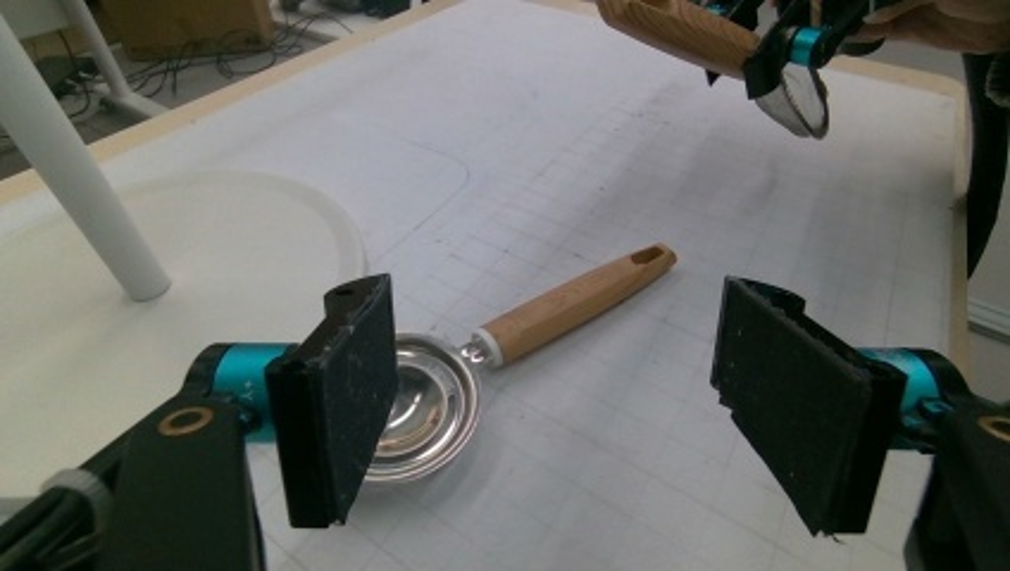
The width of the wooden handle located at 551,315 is 1.9 cm.
